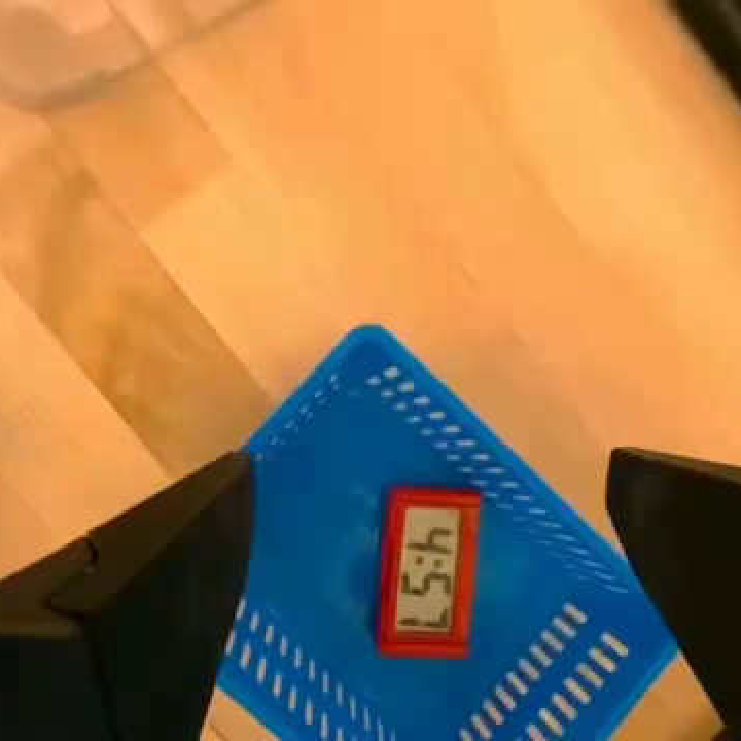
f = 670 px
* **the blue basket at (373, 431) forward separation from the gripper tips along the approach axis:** 14.3 cm
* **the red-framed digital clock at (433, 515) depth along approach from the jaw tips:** 12.3 cm
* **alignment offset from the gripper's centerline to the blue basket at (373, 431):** left: 1.3 cm, down: 6.0 cm
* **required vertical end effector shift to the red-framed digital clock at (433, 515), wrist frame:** down: 8.6 cm
